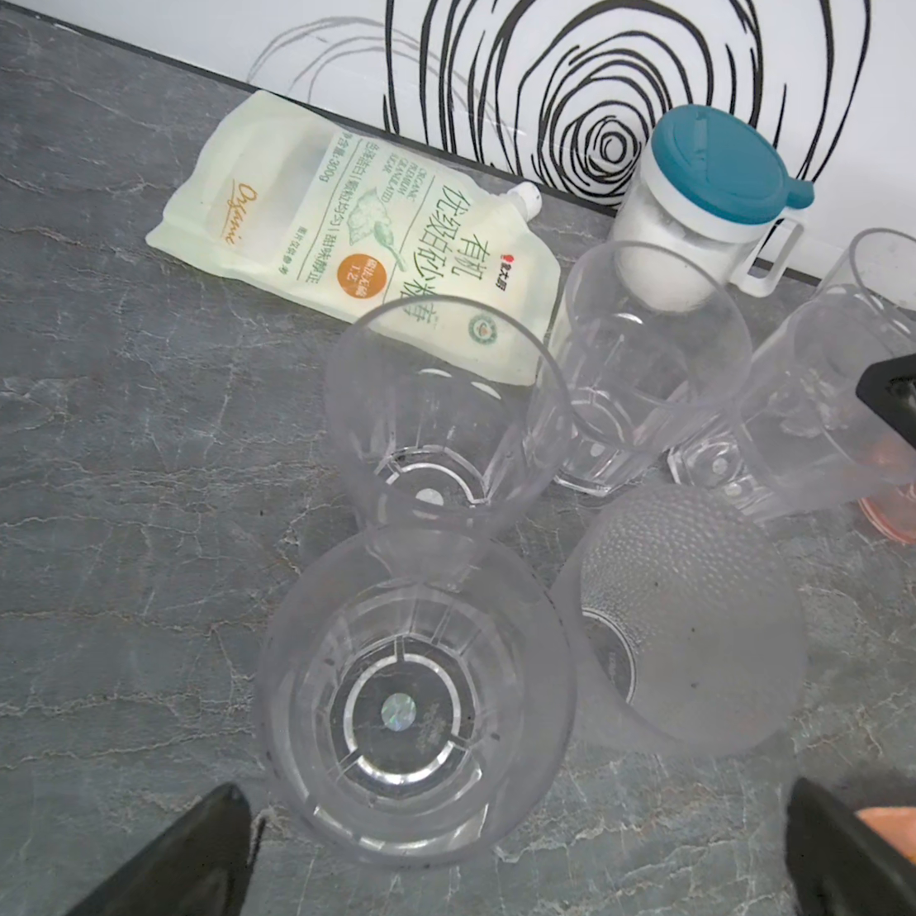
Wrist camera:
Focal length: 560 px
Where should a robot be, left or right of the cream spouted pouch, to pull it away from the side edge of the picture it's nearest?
Right.
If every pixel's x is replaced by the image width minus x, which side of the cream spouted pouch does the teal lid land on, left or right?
Left.
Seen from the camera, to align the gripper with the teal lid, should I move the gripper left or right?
Right.
